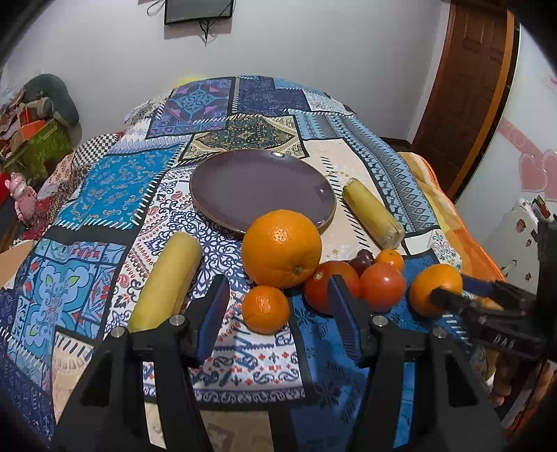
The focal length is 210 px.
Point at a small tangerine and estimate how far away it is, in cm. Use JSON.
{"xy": [265, 309], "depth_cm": 14.4}
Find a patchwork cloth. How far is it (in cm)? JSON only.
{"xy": [114, 181], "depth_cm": 28.2}
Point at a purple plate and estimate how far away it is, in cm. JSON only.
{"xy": [243, 181], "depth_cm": 29.7}
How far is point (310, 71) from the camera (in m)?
1.22
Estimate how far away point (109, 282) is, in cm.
15.5
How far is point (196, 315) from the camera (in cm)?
7.7
